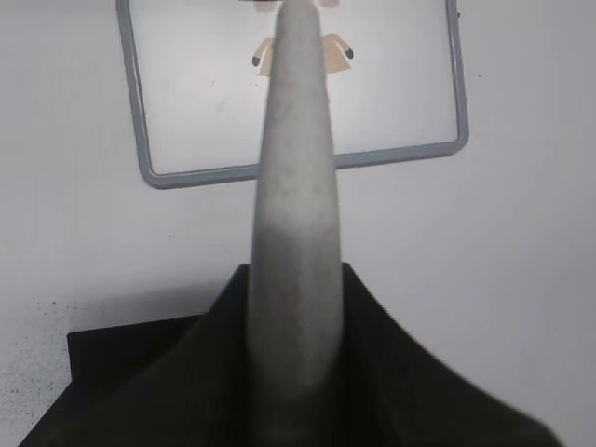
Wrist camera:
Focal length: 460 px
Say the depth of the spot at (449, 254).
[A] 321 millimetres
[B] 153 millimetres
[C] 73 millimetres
[A]
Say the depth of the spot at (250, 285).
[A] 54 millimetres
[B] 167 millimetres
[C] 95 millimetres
[C]
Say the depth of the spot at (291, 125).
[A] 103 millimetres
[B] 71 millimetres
[A]
